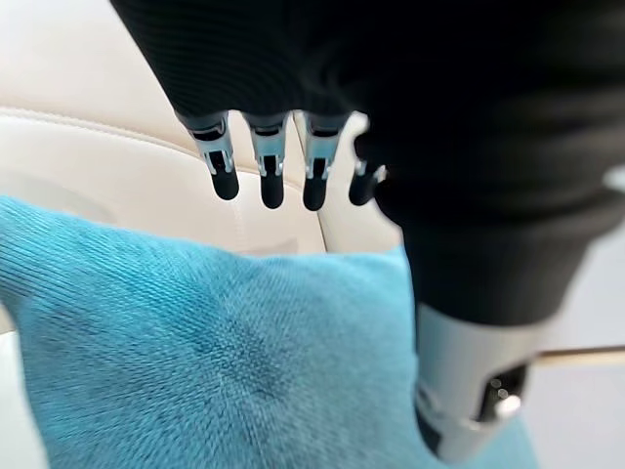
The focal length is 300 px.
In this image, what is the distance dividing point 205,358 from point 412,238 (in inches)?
4.18

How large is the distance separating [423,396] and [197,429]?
8.7 centimetres

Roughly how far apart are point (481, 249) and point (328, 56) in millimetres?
49

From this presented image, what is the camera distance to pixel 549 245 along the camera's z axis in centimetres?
5.6

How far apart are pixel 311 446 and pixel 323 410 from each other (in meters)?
0.02

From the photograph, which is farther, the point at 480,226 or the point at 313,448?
the point at 313,448

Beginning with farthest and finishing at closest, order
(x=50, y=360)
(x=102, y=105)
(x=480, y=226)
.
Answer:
1. (x=102, y=105)
2. (x=50, y=360)
3. (x=480, y=226)

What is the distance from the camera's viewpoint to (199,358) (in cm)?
13.2

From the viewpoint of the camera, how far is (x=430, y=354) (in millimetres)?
79

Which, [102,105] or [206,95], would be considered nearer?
[206,95]

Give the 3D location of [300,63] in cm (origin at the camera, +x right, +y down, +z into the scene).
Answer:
(-0.4, -4.2, 6.8)

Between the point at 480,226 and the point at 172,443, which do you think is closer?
the point at 480,226

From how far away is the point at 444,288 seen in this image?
0.226 feet

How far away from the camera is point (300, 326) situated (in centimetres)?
16.9

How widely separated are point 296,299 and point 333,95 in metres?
0.12

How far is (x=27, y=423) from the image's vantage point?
0.15 meters

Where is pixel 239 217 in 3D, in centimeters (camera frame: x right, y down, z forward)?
(-8.3, -3.7, 32.0)

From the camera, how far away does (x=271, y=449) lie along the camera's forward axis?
0.13m

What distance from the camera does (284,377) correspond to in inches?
5.83

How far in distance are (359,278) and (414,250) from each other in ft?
0.44

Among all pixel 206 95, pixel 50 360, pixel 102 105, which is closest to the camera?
pixel 206 95

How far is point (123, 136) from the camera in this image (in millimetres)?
243

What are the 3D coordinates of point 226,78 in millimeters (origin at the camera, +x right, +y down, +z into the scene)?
(-24, -44, 78)
